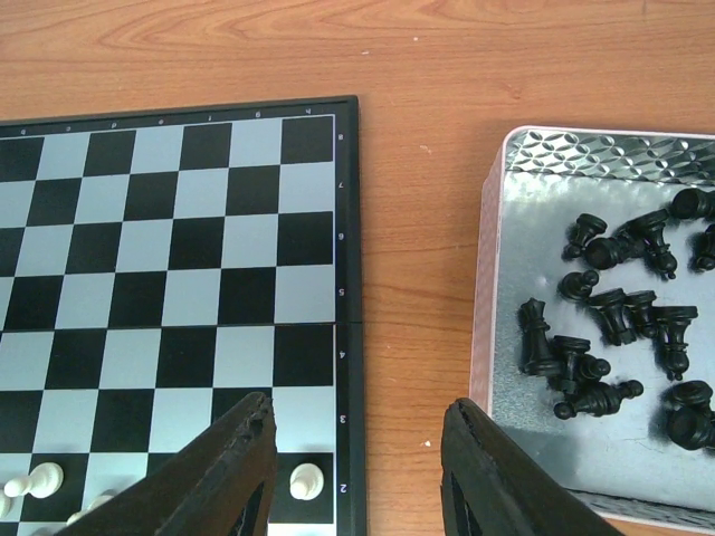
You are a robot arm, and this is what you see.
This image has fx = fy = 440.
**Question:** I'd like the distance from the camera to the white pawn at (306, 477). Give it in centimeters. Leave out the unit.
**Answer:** 20.5

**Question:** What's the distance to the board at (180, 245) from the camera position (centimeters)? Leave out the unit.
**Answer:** 25.2

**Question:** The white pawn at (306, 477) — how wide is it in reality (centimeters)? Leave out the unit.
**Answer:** 1.6

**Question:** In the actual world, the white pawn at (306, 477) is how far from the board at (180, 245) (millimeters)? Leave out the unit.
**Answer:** 144

